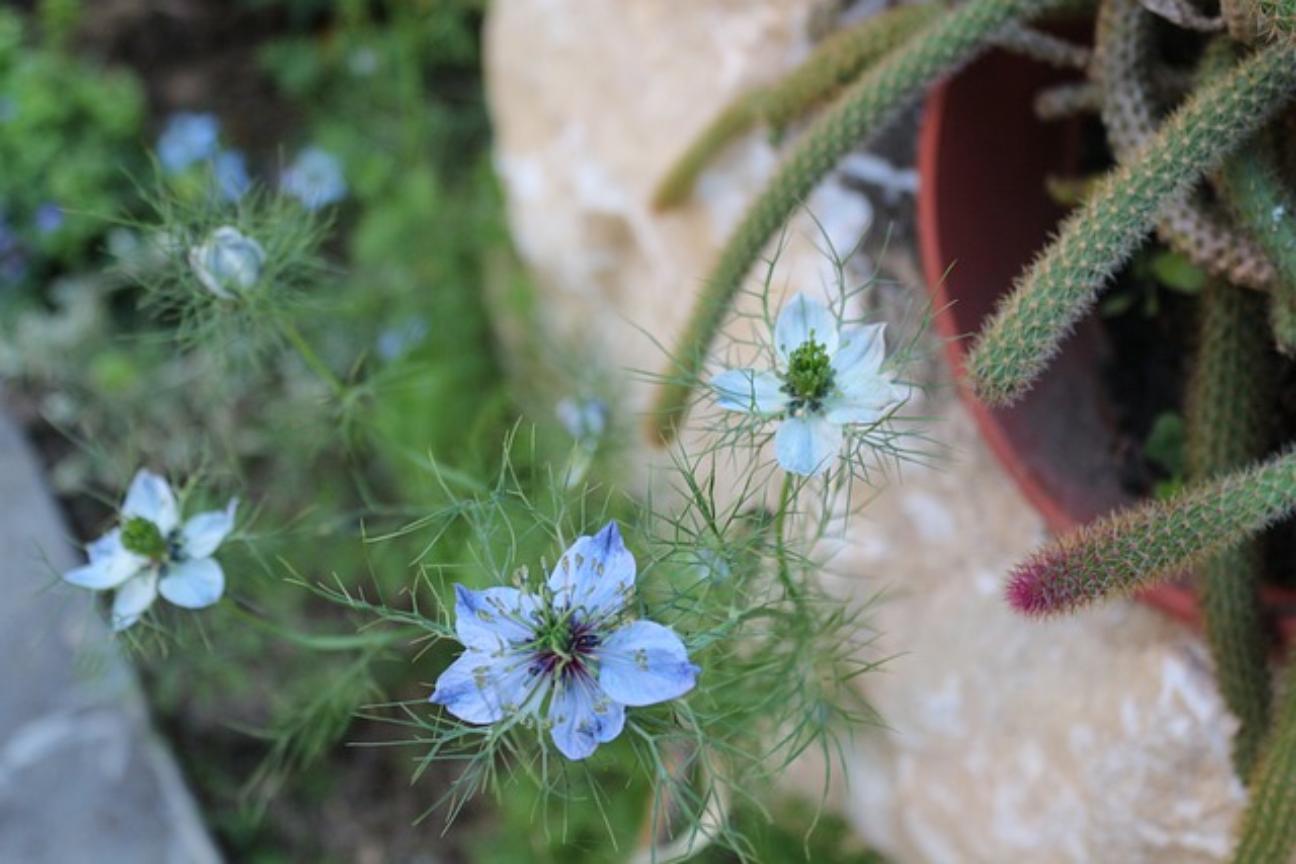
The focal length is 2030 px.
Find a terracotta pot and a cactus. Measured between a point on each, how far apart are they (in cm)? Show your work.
Terracotta pot: at (987, 264), depth ~ 47.8 cm
Cactus: at (1209, 456), depth ~ 41.9 cm
Difference in the image plane ~ 5.7 cm
Depth difference = 47.8 - 41.9 = 5.9 cm
Straight-line distance = sqrt(difference in the image plane**2 + depth difference**2) = sqrt(5.7**2 + 5.9**2) = 8.2 cm
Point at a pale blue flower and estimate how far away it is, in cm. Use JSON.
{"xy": [563, 650], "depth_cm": 34.8}
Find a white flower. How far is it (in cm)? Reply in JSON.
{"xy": [815, 385], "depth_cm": 35.9}
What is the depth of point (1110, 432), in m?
0.480
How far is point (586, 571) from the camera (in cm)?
34.7
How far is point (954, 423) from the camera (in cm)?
47.8
